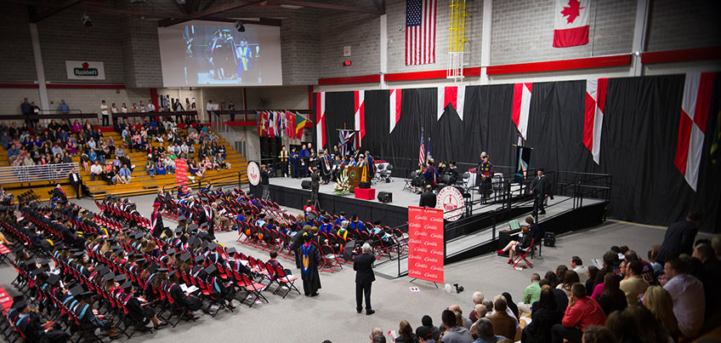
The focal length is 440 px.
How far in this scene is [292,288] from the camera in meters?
9.38

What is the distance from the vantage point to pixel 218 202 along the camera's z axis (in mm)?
15578

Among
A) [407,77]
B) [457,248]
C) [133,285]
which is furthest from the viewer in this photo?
[407,77]

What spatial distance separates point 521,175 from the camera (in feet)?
48.5

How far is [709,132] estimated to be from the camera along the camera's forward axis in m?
12.1

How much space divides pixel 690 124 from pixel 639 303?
33.8 feet

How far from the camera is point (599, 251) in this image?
11250 mm

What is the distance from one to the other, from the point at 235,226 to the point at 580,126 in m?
12.4

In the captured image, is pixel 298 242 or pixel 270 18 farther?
pixel 270 18

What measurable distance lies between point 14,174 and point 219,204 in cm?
1070

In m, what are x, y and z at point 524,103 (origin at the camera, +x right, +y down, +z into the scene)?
(6.21, -2.58, 16.62)

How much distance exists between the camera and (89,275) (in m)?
8.27

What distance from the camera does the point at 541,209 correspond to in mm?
13258

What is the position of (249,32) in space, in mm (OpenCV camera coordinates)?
(-6231, -7782, 24594)

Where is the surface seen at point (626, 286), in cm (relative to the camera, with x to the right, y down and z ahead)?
(327, 141, 539)

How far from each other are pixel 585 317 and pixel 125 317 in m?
6.97

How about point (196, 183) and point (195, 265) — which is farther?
point (196, 183)

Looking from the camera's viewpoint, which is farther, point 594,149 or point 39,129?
point 39,129

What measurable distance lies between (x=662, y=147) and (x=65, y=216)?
1774 centimetres

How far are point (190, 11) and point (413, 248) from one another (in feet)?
60.9

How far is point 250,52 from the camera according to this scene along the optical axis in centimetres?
2481

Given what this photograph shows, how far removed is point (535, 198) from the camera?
12570mm

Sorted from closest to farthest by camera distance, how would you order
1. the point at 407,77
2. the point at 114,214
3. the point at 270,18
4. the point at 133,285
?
the point at 133,285
the point at 114,214
the point at 407,77
the point at 270,18
